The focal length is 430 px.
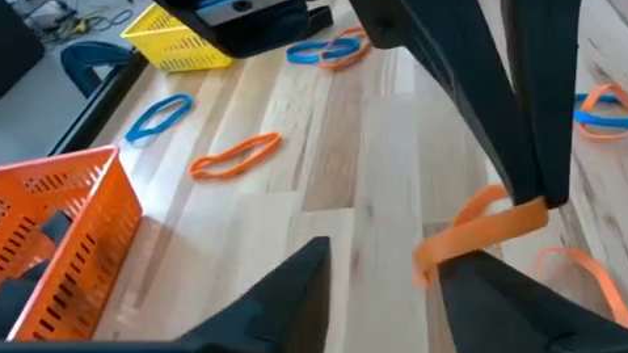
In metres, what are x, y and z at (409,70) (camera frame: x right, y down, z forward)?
(0.085, -0.094, 0.371)

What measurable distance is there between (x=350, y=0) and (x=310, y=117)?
0.25 meters

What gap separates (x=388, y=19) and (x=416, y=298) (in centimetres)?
15.2

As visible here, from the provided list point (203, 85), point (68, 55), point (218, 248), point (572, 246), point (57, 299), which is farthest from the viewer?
point (68, 55)

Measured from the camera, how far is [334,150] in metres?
0.33

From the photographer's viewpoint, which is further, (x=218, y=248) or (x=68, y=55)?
(x=68, y=55)

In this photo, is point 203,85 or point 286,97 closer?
point 286,97

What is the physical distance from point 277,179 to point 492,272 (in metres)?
0.25

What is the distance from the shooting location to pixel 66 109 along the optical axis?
2582mm

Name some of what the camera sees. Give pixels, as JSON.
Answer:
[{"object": "orange rubber band", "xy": [480, 228]}]

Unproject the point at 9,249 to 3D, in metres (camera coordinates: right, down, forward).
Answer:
(-0.223, 0.054, 0.331)

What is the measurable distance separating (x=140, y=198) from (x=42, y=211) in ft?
0.25

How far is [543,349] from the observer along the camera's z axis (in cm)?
5.7

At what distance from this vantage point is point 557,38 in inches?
3.48

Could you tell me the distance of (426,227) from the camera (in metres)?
0.25

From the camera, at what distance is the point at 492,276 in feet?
0.25

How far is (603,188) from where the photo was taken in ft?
0.77

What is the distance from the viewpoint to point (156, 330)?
10.30 inches
